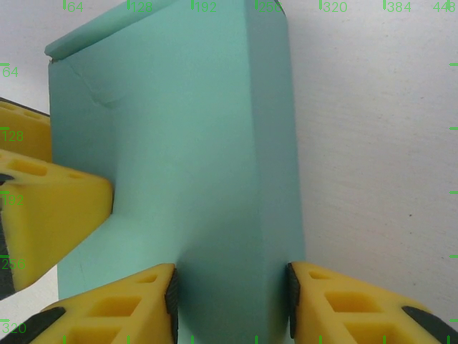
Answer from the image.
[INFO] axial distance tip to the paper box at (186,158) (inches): 0.7
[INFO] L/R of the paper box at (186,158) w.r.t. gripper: left
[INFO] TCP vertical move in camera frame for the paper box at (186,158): up
